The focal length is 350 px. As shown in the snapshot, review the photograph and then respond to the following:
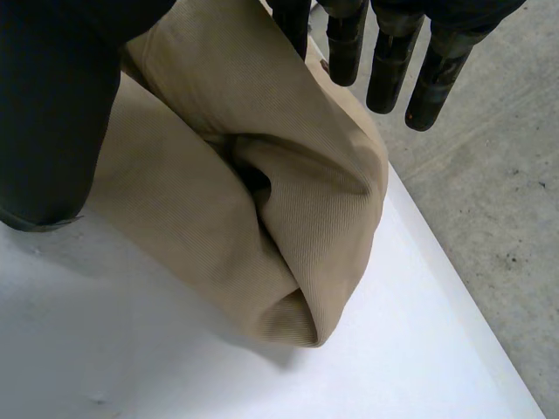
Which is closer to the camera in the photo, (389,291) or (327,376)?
(327,376)

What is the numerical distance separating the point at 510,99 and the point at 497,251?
25.0cm

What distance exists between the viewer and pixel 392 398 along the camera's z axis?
18.4 centimetres

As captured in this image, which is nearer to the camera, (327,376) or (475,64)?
(327,376)

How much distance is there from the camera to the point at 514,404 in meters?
0.353

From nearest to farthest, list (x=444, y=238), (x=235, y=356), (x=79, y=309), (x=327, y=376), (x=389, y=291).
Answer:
(x=79, y=309) → (x=235, y=356) → (x=327, y=376) → (x=389, y=291) → (x=444, y=238)

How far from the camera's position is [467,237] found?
546 millimetres

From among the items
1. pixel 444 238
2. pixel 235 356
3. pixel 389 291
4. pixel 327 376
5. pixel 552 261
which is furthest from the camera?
pixel 444 238

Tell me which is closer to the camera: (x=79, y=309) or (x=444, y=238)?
(x=79, y=309)

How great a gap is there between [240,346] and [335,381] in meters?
0.057

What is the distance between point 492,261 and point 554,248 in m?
0.077

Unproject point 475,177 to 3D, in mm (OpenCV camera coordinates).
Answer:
(326, -48, 560)

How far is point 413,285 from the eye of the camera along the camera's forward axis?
1.055 feet

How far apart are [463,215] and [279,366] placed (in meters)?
0.521

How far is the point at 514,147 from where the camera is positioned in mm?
532

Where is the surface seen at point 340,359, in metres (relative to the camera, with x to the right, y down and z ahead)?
(0.032, 0.076, 0.170)

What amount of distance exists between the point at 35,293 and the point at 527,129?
644 mm

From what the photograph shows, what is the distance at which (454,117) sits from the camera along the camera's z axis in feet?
1.987

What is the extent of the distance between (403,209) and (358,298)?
0.307 m

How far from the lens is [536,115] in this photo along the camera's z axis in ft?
1.715

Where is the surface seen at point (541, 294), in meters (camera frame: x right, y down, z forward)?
(0.363, 0.120, 0.467)

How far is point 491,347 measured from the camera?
1.396 feet

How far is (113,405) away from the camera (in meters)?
0.090
